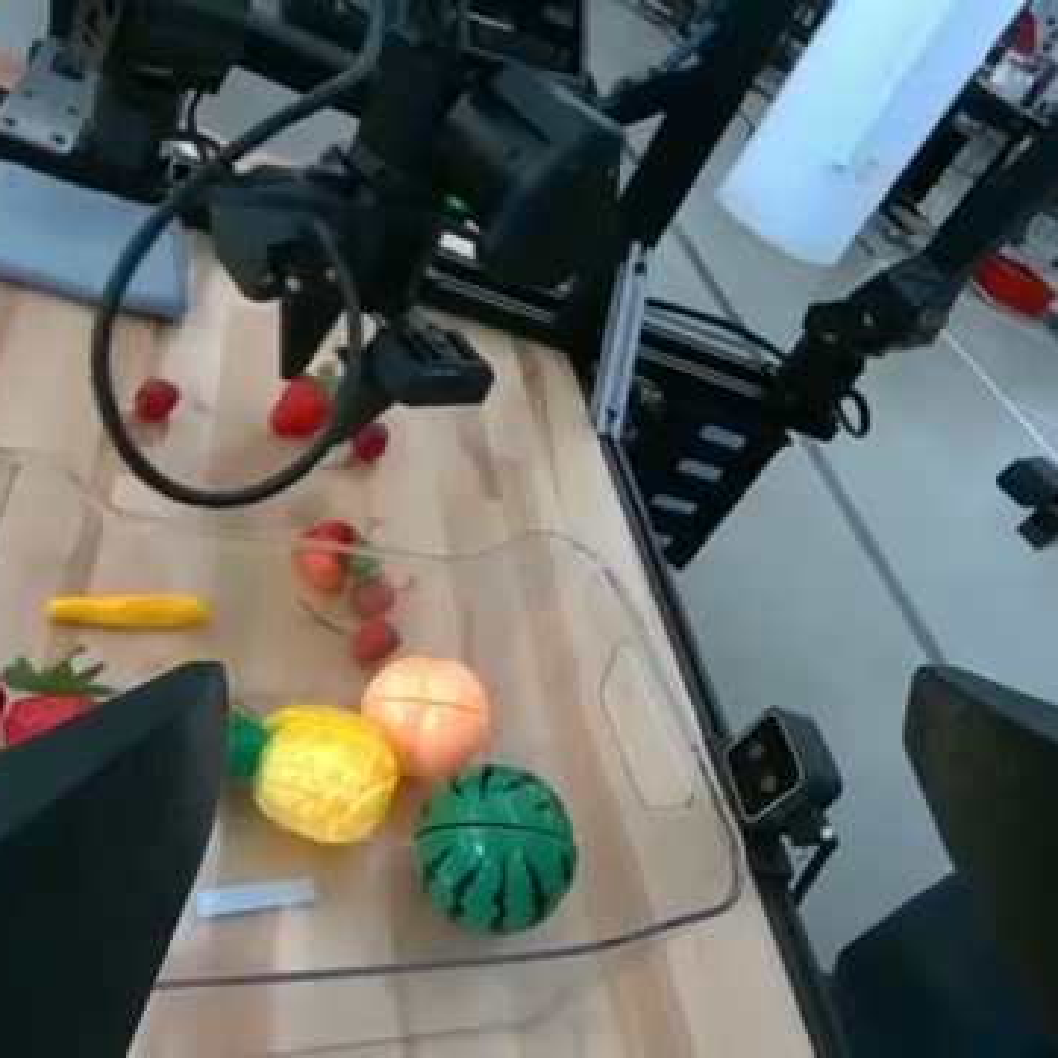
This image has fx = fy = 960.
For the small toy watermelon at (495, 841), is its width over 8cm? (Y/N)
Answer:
N
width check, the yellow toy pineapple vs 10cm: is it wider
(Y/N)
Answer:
N
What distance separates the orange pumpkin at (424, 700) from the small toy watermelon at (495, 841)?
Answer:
approximately 6.7cm
